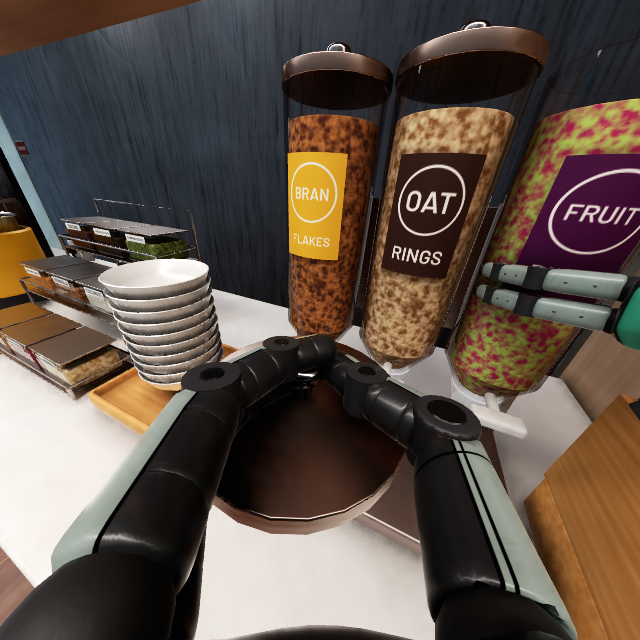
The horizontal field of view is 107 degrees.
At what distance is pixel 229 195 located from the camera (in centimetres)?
212.7

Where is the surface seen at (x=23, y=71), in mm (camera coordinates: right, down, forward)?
(-3185, -2670, 2498)

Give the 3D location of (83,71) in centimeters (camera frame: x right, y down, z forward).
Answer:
(-223.2, -234.5, 219.4)

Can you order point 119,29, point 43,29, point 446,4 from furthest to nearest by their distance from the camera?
point 119,29
point 446,4
point 43,29

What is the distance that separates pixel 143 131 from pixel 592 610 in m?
3.463

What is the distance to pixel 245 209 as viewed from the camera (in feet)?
6.961

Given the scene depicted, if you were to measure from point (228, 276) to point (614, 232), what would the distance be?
271.4 cm

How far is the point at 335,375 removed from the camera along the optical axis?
10.9cm

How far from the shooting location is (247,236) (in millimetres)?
2238

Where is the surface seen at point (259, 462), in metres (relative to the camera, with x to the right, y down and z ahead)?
(-0.025, 0.060, 0.097)

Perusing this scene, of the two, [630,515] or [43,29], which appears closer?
[630,515]

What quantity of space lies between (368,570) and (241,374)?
0.369 meters

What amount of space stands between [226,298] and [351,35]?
5.631ft

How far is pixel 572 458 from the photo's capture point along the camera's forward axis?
291 mm

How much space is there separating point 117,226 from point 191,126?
6.729 ft

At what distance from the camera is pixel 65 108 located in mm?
2480

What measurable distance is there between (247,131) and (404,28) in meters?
1.174

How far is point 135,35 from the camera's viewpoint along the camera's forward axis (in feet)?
6.087

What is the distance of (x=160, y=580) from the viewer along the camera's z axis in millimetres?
32

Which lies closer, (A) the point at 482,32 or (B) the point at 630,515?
(A) the point at 482,32

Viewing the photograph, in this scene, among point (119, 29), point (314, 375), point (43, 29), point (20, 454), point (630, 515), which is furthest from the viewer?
point (119, 29)

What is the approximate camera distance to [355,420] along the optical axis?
0.119 metres

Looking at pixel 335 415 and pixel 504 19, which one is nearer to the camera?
pixel 335 415
